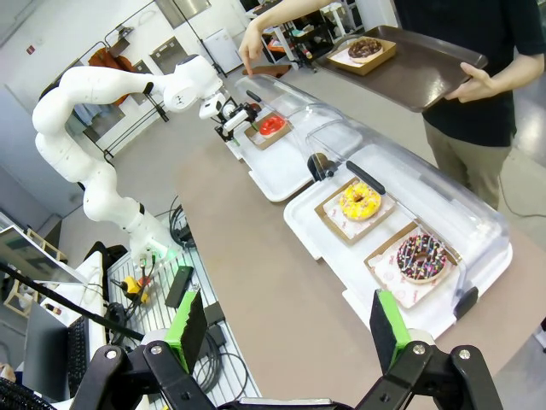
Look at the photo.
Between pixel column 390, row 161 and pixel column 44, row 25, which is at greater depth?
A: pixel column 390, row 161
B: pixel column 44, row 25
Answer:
B: pixel column 44, row 25
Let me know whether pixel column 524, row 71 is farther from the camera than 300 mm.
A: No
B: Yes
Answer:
B: Yes
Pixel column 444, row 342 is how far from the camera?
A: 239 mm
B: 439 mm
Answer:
B: 439 mm
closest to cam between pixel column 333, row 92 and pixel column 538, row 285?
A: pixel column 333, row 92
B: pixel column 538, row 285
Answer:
B: pixel column 538, row 285
